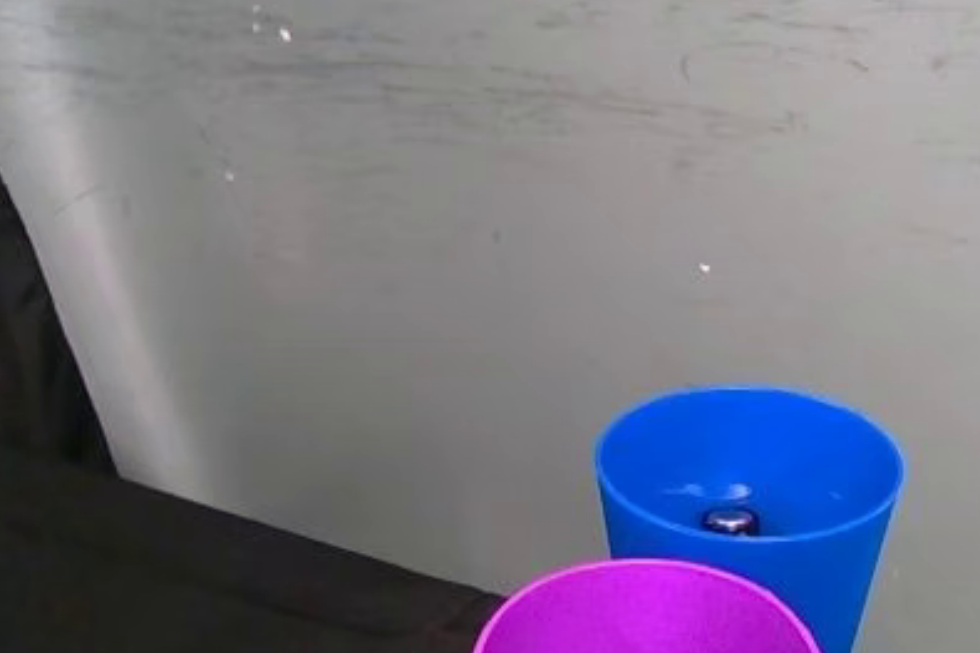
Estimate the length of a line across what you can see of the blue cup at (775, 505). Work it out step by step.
Physical span ≈ 6.2 cm
Edges: (615, 421), (877, 558)
Apparent span = √((877 - 615)² + (558 - 421)²) = 296 px
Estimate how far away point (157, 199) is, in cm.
85.1
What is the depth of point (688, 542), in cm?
19.0
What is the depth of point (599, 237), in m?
0.673
